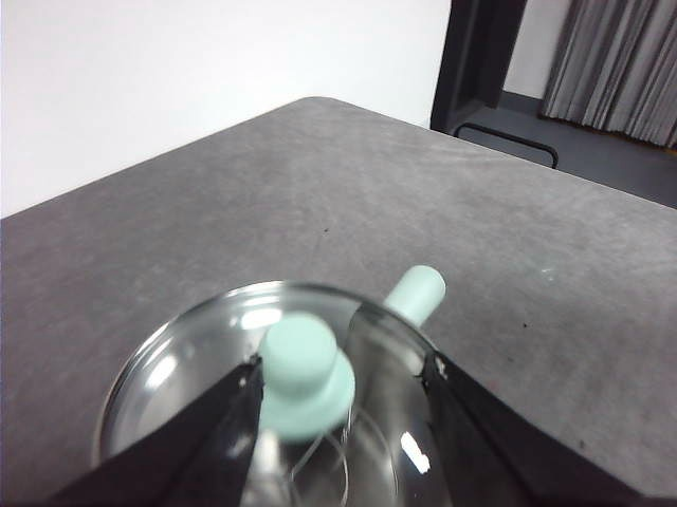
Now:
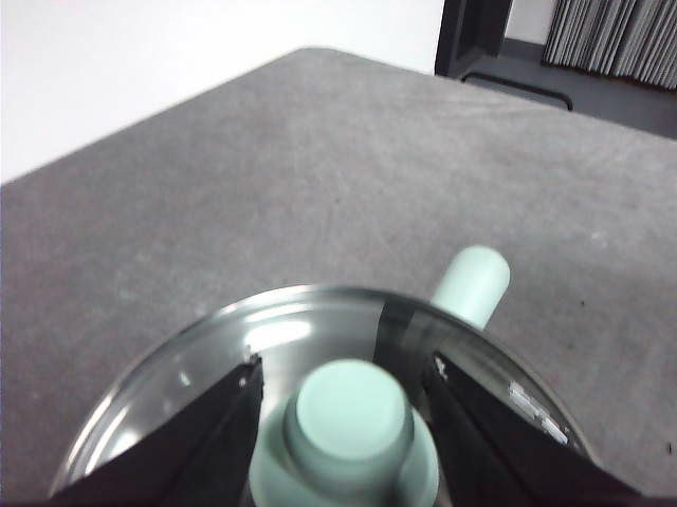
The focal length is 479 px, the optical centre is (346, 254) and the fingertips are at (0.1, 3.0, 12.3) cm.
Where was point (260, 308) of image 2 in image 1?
[252, 300]
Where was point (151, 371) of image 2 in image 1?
[163, 337]
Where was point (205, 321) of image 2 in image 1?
[208, 303]
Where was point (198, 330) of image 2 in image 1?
[201, 309]
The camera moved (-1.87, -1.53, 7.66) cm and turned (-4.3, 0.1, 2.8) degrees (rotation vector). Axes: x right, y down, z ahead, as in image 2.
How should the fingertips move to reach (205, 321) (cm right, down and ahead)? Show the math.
In image 1: (208, 303)
Lens distortion: small
With the camera's turn undone = (208, 303) rotated by (4.3, -0.1, -2.8) degrees = (210, 274)
Parallax in y = 274 - 321 = -47 px
Pixels from centre = 274 - 254 = 20 px
Depth = (focal length × move down - pixels from centre × move ahead) / parallax = (479 × (-1.53) - 20 × 7.66) / (-47) = (-732.87 - 153.2) / (-47) = -886.07 / (-47) = 18.9 cm
Right of the camera = (x - centre x) × depth / focal length = (205 - 346) × 18.9 / 479 = -5.6 cm
Down from the camera = (y - centre y) × depth / focal length = (321 - 254) × 18.9 / 479 = 2.6 cm
Offset = (right, down, depth) - fingertips = (-5.6, 2.6, 18.9) - (0.1, 3.0, 12.3) = (-5.7, -0.4, 6.6) cm
Between the fingers? no
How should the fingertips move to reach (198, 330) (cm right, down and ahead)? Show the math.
In image 1: (201, 309)
Lens distortion: small
With the camera's turn undone = (201, 309) rotated by (4.3, -0.1, -2.8) degrees = (203, 280)
Parallax in y = 280 - 330 = -50 px
Pixels from centre = 280 - 254 = 26 px
Depth = (focal length × move down - pixels from centre × move ahead) / parallax = (479 × (-1.53) - 26 × 7.66) / (-50) = (-732.87 - 199.16) / (-50) = -932.03 / (-50) = 18.6 cm
Right of the camera = (x - centre x) × depth / focal length = (198 - 346) × 18.6 / 479 = -5.7 cm
Down from the camera = (y - centre y) × depth / focal length = (330 - 254) × 18.6 / 479 = 3.0 cm
Offset = (right, down, depth) - fingertips = (-5.7, 3.0, 18.6) - (0.1, 3.0, 12.3) = (-5.8, 0.0, 6.3) cm
Between the fingers? no
